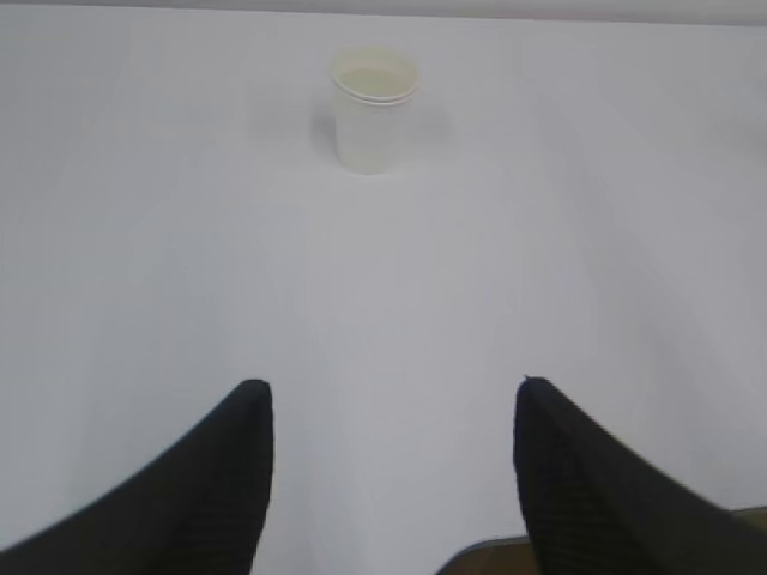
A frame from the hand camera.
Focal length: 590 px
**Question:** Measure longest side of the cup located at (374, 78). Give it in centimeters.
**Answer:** Approximately 10.5 centimeters.

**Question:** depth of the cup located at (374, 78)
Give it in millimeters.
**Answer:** Its depth is about 508 millimeters.

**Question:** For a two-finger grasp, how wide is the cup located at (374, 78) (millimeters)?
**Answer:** 58 millimeters wide.

